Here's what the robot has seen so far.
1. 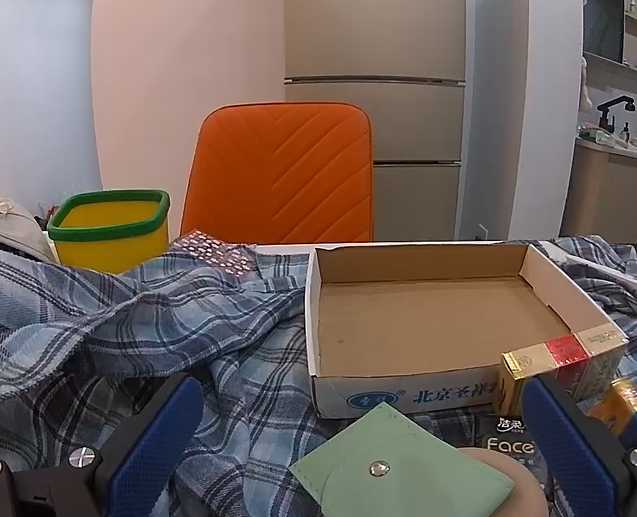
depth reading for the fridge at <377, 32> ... 918mm
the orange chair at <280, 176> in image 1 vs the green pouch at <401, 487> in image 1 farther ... The orange chair
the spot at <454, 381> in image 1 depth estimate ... 220mm
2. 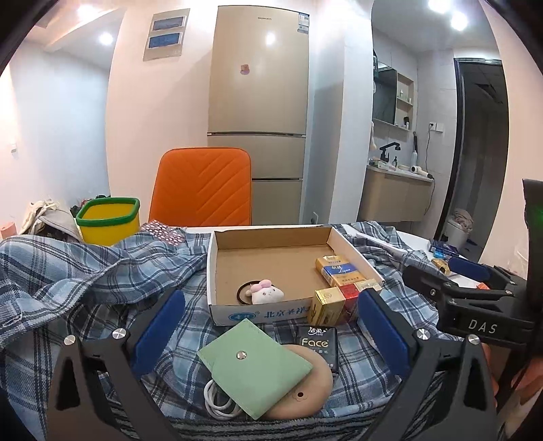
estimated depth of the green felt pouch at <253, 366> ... 154mm
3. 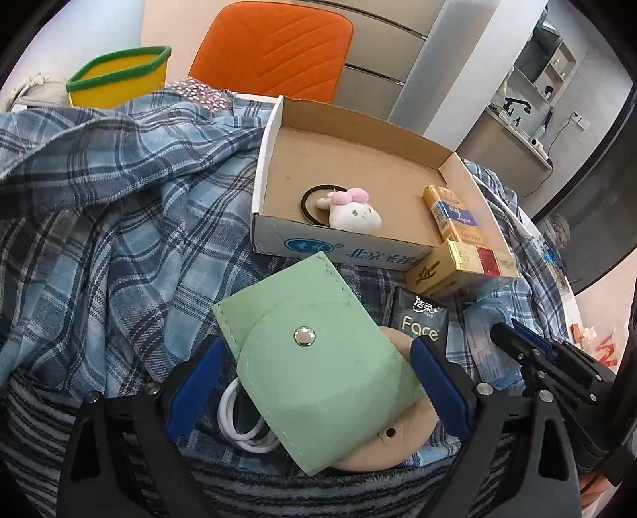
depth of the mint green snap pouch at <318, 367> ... 103mm
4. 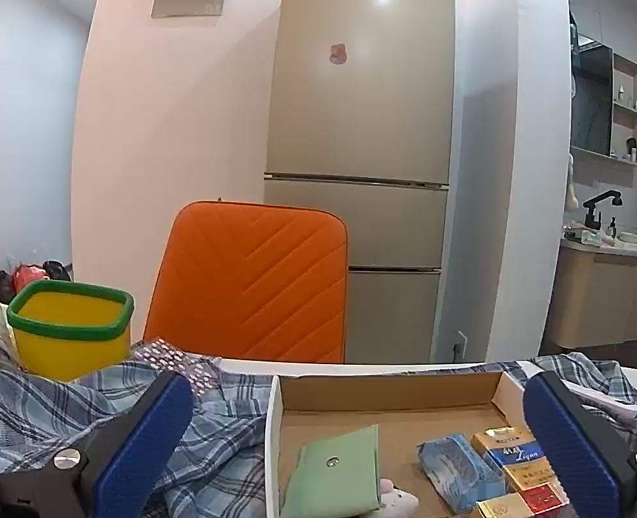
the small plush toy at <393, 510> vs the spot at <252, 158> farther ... The spot at <252, 158>
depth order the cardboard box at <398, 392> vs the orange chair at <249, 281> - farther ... The orange chair
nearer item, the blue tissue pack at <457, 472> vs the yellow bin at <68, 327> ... The blue tissue pack
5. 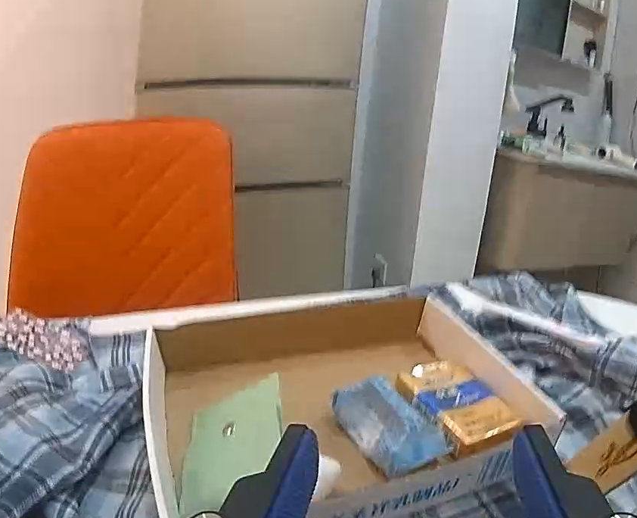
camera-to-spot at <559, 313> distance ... 455mm
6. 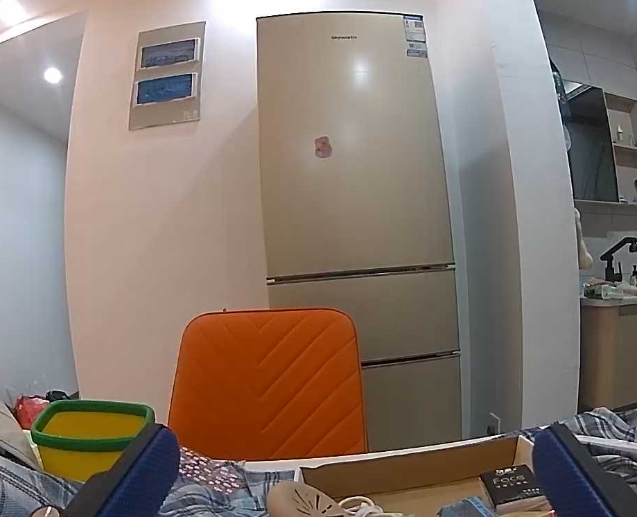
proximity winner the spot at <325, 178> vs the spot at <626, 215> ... The spot at <325, 178>
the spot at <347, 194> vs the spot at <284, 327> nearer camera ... The spot at <284, 327>
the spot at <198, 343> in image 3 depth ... 121mm
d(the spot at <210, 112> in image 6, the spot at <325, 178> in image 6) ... 807mm
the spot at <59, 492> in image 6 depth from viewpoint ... 205mm
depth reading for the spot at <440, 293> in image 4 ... 1737mm
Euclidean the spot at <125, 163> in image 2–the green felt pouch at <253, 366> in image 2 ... 1746mm
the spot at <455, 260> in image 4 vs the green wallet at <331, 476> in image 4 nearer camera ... The green wallet at <331, 476> in image 4
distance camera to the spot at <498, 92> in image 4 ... 1241mm
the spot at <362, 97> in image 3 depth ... 814mm
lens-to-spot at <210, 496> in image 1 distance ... 160mm
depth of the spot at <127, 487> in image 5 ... 242mm
